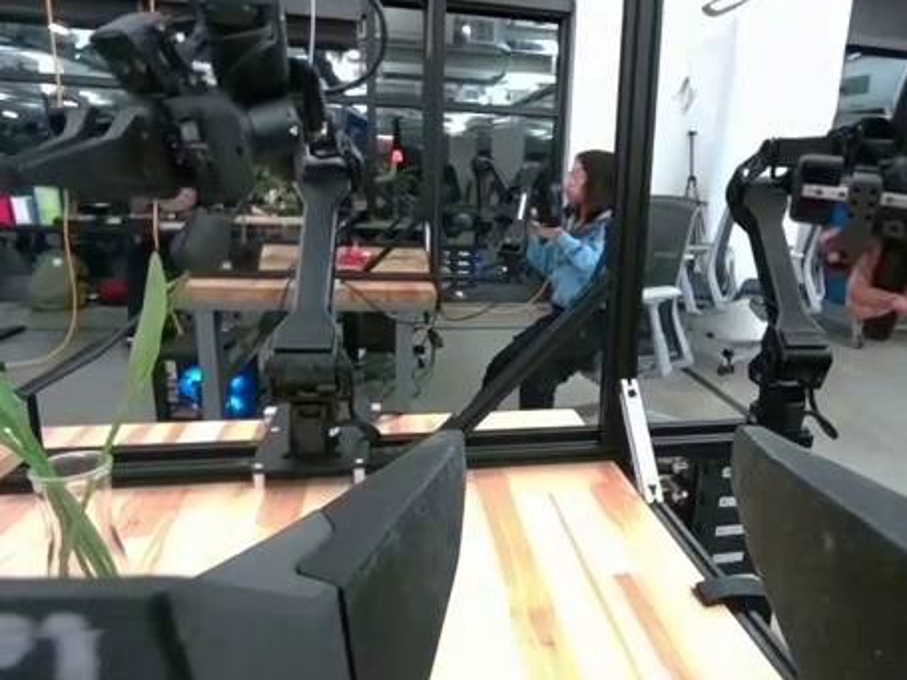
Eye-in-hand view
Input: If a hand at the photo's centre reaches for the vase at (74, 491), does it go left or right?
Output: left
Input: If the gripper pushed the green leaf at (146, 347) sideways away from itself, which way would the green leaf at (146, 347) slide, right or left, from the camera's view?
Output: left
